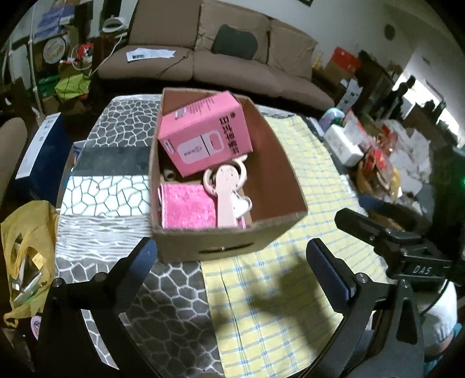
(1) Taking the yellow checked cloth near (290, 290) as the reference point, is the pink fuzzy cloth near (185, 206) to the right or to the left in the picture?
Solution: left
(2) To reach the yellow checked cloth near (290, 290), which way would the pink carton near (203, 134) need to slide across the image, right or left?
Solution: right
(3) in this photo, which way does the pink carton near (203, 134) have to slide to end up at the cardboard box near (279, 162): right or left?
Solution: right
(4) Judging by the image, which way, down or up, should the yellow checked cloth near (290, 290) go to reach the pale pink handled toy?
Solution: up
